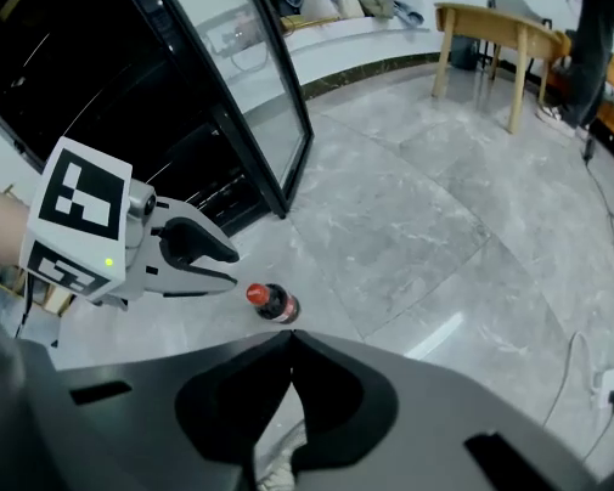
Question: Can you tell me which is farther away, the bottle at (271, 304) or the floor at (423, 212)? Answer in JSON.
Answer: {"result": "floor"}

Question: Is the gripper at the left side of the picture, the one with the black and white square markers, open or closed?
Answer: Its jaws are slightly open.

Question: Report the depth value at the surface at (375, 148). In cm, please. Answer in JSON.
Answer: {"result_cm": 58.4}

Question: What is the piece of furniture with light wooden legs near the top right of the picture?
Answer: A wooden table or stool

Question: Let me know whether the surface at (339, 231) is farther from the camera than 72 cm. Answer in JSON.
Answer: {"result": false}

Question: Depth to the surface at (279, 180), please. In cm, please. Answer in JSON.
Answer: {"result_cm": 50.1}

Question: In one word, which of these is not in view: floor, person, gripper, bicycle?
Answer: Bicycle

